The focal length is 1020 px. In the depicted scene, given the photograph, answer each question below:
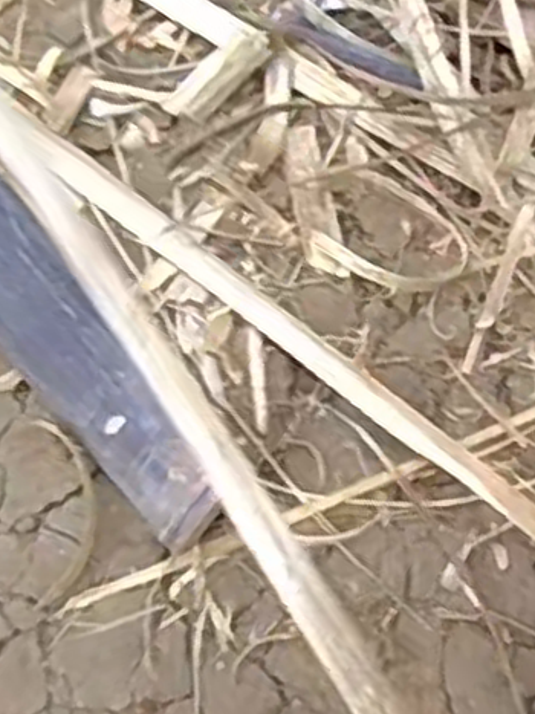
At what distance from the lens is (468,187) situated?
1.877 ft

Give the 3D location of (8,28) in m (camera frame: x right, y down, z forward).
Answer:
(-0.157, -0.200, 0.625)

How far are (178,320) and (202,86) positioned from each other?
137 millimetres

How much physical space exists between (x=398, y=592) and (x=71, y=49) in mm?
370

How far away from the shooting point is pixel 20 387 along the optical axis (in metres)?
0.566

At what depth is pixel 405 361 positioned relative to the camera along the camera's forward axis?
56.7 cm

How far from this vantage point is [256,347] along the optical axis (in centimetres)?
56.5

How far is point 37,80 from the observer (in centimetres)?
60.0

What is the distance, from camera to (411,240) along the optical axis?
1.900 feet

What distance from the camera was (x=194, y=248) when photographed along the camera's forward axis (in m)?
0.573

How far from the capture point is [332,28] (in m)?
0.589

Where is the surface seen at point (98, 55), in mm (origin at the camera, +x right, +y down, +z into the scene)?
(-99, -178, 604)

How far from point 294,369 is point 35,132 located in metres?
0.203

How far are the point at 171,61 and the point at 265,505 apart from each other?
346 millimetres

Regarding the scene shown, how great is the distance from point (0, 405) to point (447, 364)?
0.246 meters

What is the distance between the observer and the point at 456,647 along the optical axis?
54.7cm

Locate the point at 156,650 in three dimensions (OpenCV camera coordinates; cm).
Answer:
(-5.7, 15.3, 54.6)
